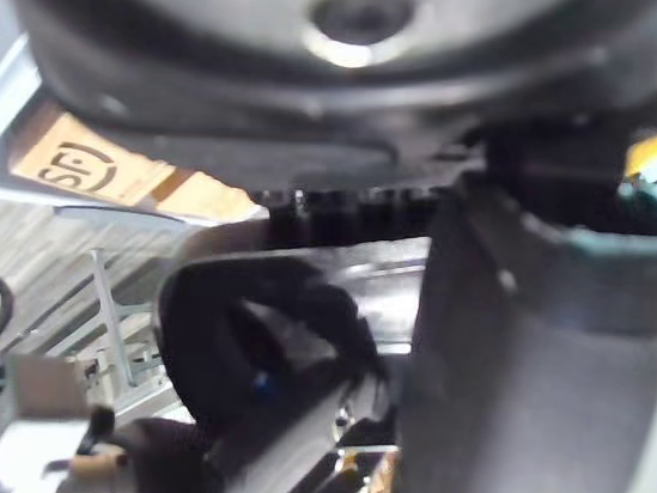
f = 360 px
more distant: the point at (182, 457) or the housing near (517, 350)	the point at (182, 457)
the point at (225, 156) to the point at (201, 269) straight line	79 mm
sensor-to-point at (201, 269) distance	128 mm
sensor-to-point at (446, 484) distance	57 mm
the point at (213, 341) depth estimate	147 mm
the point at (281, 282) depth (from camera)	133 mm
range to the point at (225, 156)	59 mm
